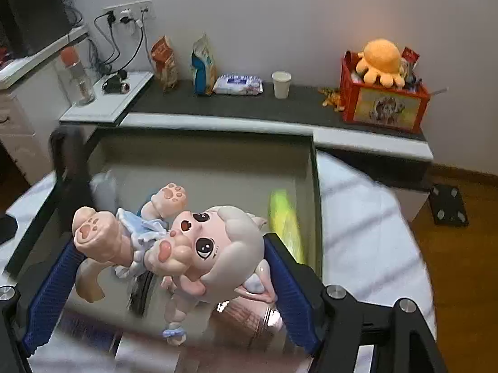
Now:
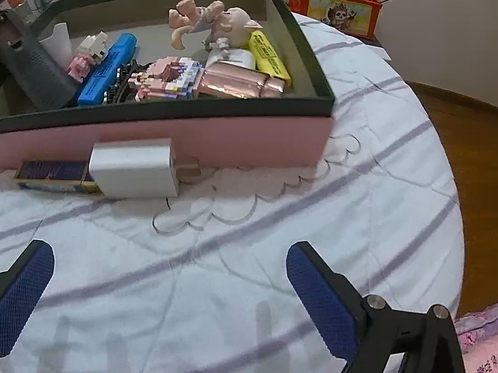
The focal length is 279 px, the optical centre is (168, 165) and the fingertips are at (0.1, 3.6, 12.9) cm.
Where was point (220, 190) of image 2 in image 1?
out of view
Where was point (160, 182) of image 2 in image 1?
out of view
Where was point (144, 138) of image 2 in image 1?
[160, 344]
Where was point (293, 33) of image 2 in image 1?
[316, 223]
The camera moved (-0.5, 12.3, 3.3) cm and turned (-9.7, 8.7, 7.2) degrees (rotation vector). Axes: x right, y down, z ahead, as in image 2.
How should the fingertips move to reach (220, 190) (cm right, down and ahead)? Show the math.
Match in image 1: out of view, so can't triangulate
Depth ≈ 17.7 cm
Right of the camera = (x - centre x) × depth / focal length = (220 - 168) × 17.7 / 279 = 3.3 cm
Down from the camera = (y - centre y) × depth / focal length = (190 - 165) × 17.7 / 279 = 1.6 cm
Offset = (right, down, depth) - fingertips = (3.3, 1.6, 17.7) - (0.1, 3.6, 12.9) = (3.2, -2.0, 4.8) cm
Between the fingers? no
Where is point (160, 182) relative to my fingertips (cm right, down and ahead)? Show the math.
Match in image 1: out of view, so can't triangulate
Depth ≈ 16.7 cm
Right of the camera = (x - centre x) × depth / focal length = (160 - 168) × 16.7 / 279 = -0.5 cm
Down from the camera = (y - centre y) × depth / focal length = (182 - 165) × 16.7 / 279 = 1.0 cm
Offset = (right, down, depth) - fingertips = (-0.5, 1.0, 16.7) - (0.1, 3.6, 12.9) = (-0.6, -2.6, 3.8) cm
Between the fingers? no
